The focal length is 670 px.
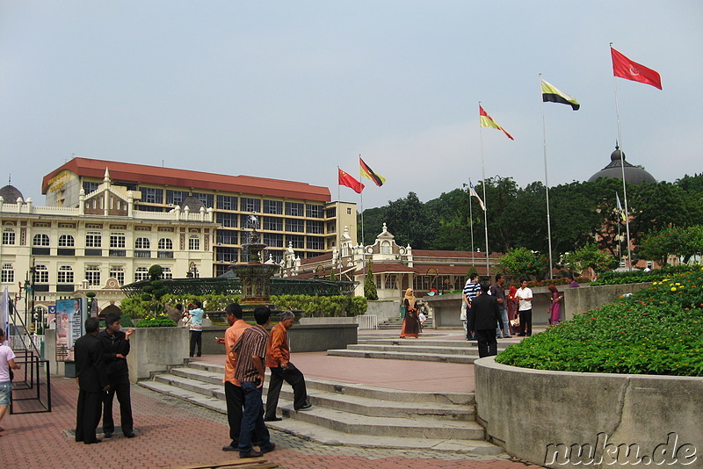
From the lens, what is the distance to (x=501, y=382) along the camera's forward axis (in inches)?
304

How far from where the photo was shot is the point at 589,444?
6.65 m

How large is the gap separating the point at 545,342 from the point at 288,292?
812 inches

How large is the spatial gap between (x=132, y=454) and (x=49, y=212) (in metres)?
73.5

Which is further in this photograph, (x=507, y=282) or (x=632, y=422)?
(x=507, y=282)

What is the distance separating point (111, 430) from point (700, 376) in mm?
7545

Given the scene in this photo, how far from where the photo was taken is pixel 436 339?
727 inches

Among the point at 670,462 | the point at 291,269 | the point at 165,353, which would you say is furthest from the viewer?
the point at 291,269

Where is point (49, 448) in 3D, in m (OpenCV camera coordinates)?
(-4.07, 2.88, 9.03)

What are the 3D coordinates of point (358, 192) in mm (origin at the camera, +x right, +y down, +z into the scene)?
(543, -3032, 48688)

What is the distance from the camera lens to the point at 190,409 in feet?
39.8

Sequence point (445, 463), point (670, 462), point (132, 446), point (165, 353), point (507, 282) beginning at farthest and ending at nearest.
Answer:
point (507, 282), point (165, 353), point (132, 446), point (445, 463), point (670, 462)

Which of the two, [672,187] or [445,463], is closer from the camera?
[445,463]

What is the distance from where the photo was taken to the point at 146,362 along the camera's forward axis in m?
16.9

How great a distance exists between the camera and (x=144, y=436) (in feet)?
31.6

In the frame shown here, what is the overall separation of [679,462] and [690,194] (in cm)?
6514

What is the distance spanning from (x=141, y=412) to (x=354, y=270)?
156 ft

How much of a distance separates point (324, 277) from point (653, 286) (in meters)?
46.4

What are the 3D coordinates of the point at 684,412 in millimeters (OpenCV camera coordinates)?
(3065, 1636, 6160)

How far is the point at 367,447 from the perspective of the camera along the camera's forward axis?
816cm

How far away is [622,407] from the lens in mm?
6527

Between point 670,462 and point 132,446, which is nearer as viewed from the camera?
point 670,462

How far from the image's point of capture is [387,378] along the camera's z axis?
11695 millimetres
